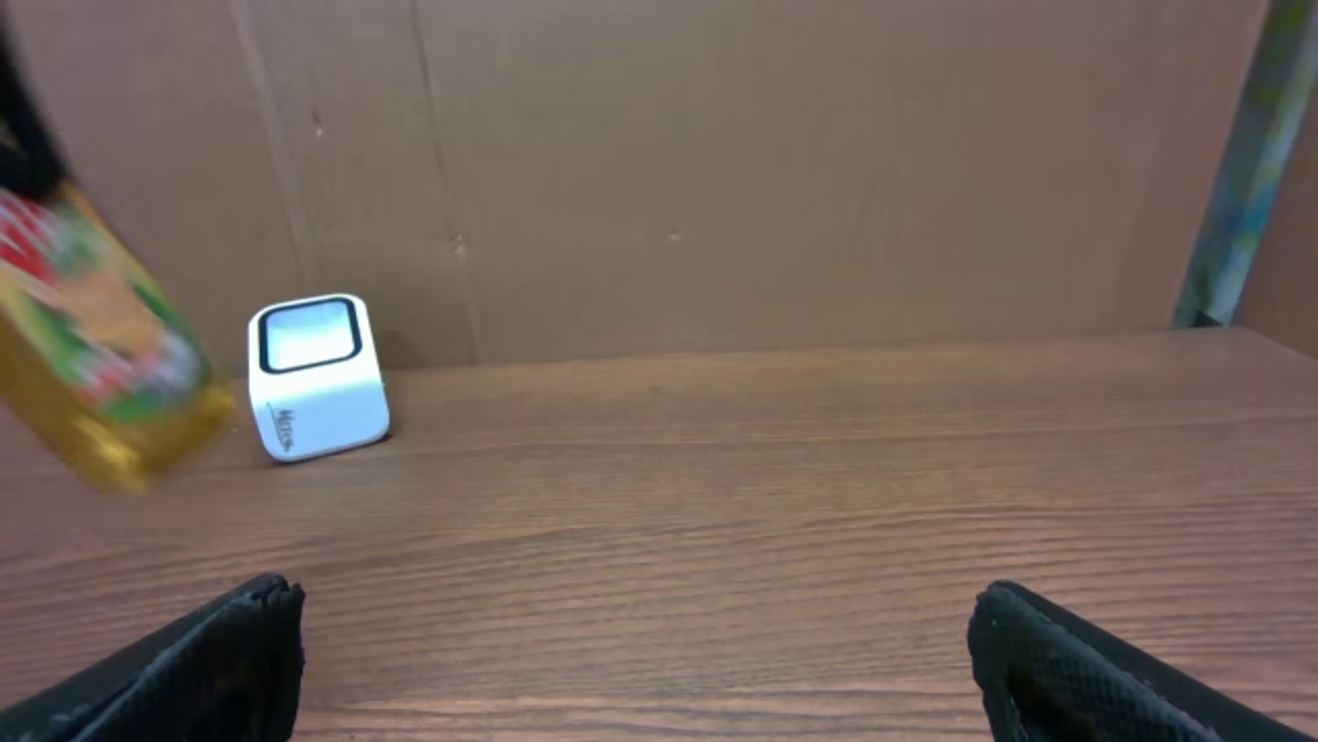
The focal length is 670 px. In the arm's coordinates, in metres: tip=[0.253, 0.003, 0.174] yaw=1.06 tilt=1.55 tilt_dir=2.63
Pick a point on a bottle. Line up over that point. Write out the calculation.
Bottle: at (112, 388)
Where the gripper would land: below the picture
Error right in the picture ≈ -0.192 m
Error up in the picture ≈ 0.136 m
Picture right, in the arm's axes = (cos(yaw), sin(yaw)) = (cos(1.06), sin(1.06)) = (0.489, 0.872)
Picture up, in the arm's axes = (-sin(yaw), cos(yaw)) = (-0.872, 0.489)
Move = error right × picture right + error up × picture up = -0.192 × (0.489, 0.872) + 0.136 × (-0.872, 0.489) = (-0.212, -0.101) m
Goal = tip + move = (0.253, 0.003) + (-0.212, -0.101) = (0.041, -0.098) m
Distance to move = √((-0.212)² + (-0.101)²) = 0.235 m
Lined up before moving (within 0.02 m)? 0.235 ≥ 0.02, so no
